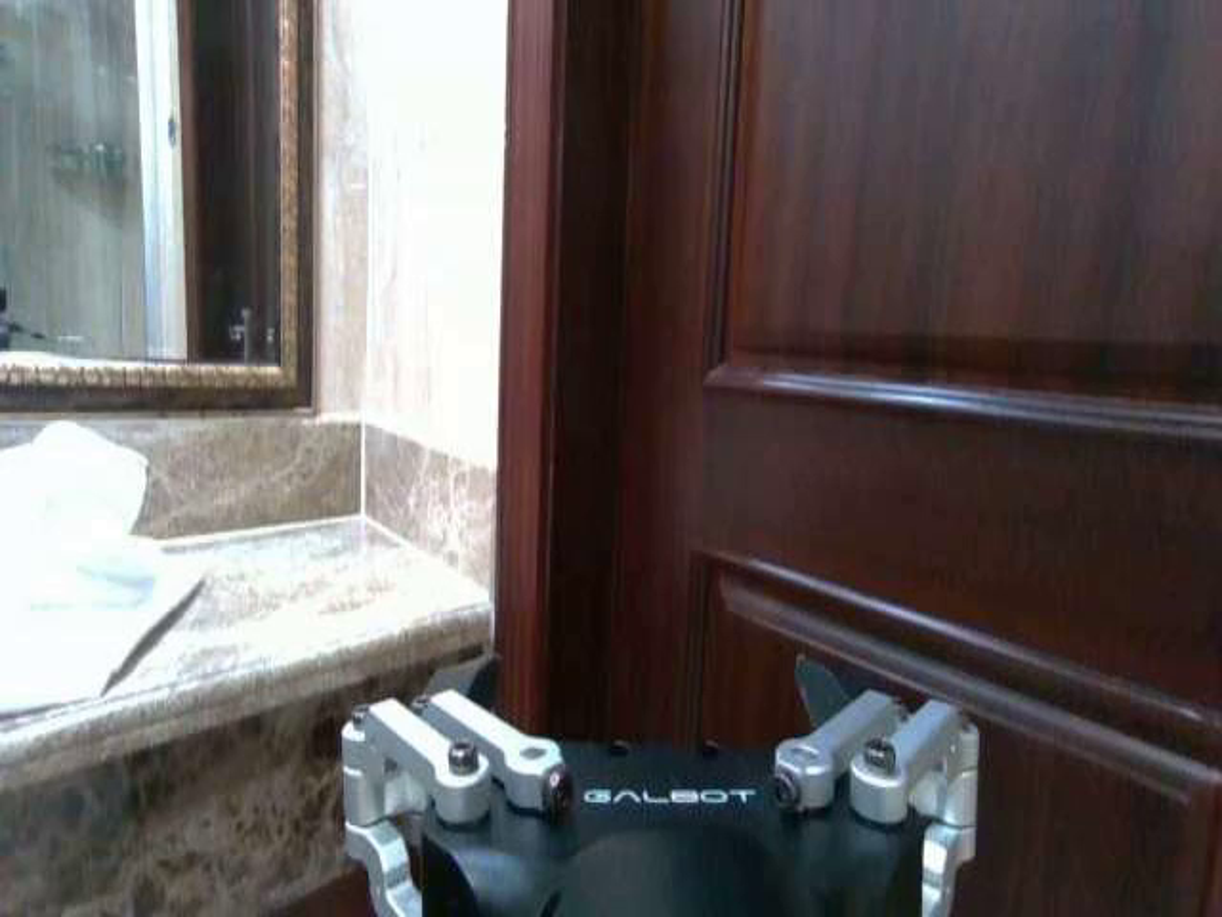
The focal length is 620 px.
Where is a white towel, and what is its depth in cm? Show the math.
Position in the image: (86, 587)
Endpoints: (100, 436), (100, 694)
Span in the image = 694 − 436 = 258 px
Real span ≈ 23.4 cm
Distance from the camera = focal length × real span / span in the image = 620 × 23.4 / 258 = 56.2 cm
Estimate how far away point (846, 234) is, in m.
0.523
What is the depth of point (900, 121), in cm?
48.8
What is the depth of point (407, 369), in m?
0.872
